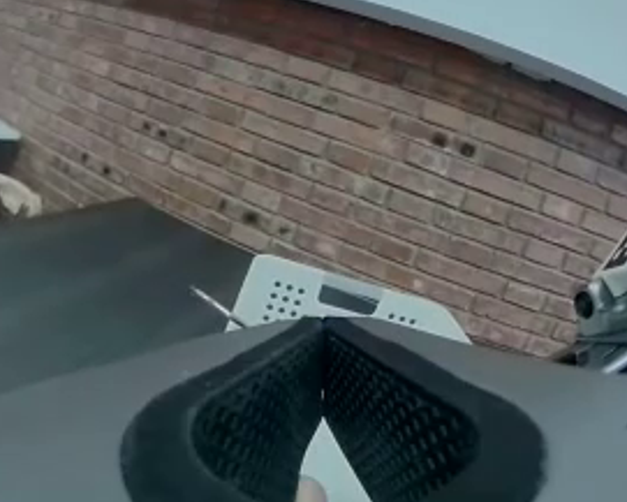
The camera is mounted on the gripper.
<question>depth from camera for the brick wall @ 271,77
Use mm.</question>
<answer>~817 mm</answer>
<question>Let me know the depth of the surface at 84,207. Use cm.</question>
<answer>~80.1 cm</answer>
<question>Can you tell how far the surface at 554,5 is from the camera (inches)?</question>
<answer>~20.5 in</answer>
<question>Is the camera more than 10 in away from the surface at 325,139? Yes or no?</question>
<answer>yes</answer>
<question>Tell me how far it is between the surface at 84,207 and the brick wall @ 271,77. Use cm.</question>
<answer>~58.9 cm</answer>
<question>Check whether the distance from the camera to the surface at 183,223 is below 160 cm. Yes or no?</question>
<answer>yes</answer>
